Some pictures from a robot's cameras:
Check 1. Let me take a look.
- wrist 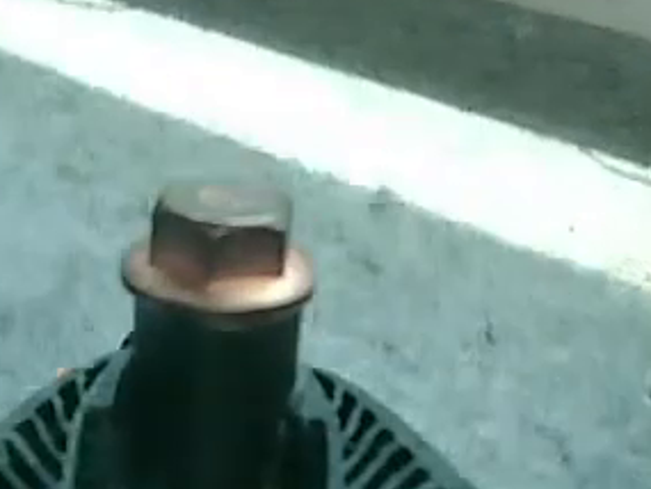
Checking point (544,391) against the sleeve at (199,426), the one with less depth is the sleeve at (199,426).
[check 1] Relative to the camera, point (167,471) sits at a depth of 12 cm.
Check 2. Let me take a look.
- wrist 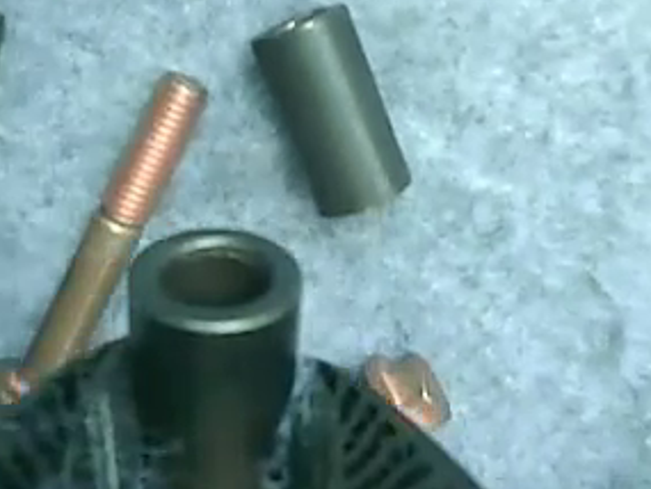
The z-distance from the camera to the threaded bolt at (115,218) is 18 cm.
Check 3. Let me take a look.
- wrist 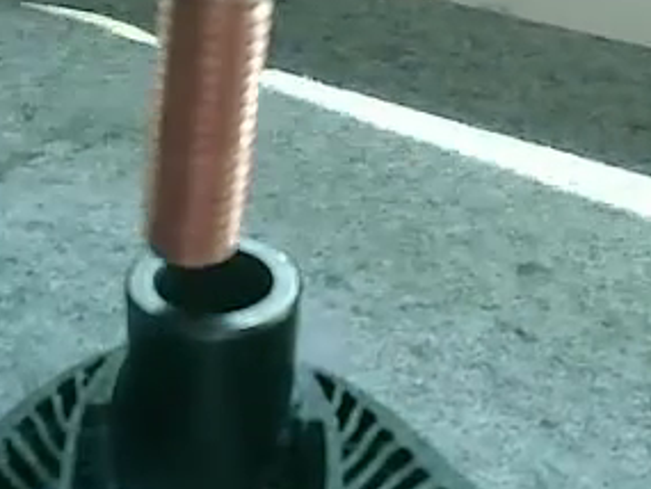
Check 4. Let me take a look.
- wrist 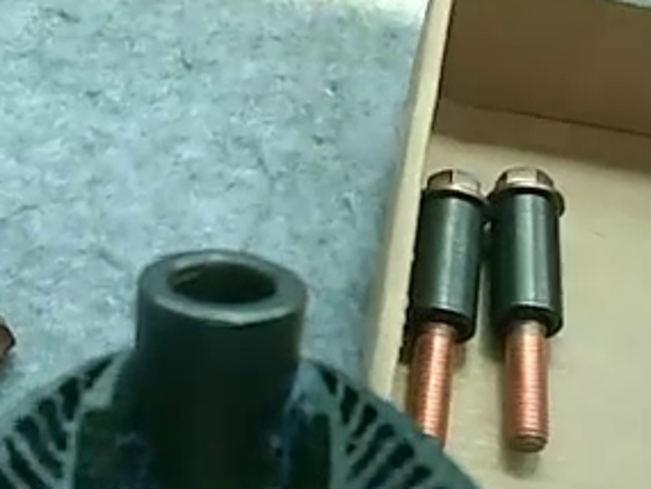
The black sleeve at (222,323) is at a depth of 11 cm.
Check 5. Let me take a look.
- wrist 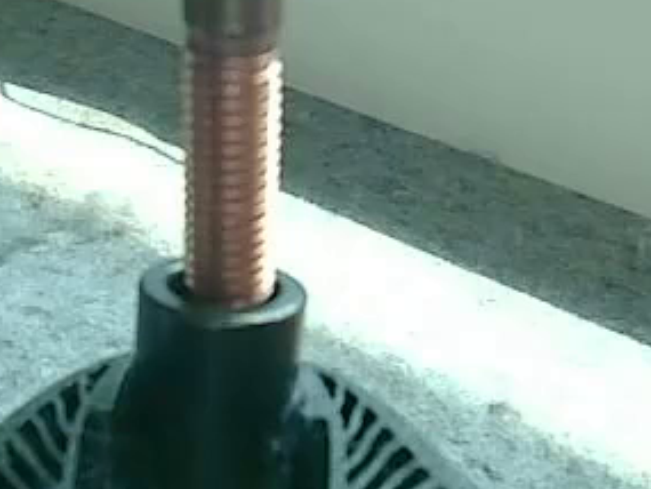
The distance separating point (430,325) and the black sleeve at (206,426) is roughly 28 cm.
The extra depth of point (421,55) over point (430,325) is 13 cm.
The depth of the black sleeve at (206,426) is 11 cm.
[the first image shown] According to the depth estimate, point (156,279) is 11 cm from the camera.
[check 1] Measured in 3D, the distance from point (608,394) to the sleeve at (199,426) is 20 cm.
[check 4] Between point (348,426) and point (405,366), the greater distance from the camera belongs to point (405,366).
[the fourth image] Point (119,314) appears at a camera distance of 26 cm.
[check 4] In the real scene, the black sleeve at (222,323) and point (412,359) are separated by 15 cm, point to point.
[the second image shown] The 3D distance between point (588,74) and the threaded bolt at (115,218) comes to 9 cm.
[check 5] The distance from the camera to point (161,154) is 47 cm.
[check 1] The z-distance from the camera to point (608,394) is 29 cm.
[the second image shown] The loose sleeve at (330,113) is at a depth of 17 cm.
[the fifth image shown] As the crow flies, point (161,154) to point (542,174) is 18 cm.
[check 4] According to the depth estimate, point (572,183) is 30 cm from the camera.
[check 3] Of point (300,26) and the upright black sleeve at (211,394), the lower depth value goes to the upright black sleeve at (211,394).
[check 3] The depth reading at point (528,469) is 27 cm.
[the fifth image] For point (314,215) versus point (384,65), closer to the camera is point (314,215).
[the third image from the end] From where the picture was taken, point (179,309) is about 11 cm away.
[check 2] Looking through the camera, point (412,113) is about 19 cm away.
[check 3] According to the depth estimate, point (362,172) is 38 cm from the camera.
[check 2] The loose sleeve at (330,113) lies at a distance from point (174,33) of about 3 cm.
